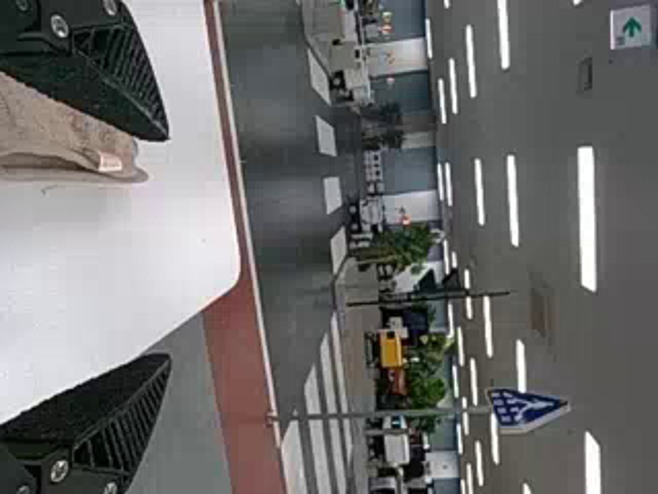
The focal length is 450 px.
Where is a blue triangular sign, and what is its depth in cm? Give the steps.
Location: (527, 410)
Endpoints: (492, 411), (566, 411)
Size in pixels = 566 - 492 = 74 px
Actual size ≈ 45.0 cm
Distance from the camera = focal length · actual size / size in pixels = 450 · 45.0 / 74 = 273.6 cm
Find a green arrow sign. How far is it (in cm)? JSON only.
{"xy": [632, 27], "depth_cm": 265.4}
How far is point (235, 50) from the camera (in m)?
3.369
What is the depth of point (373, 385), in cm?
952.4
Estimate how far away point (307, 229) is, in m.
5.279
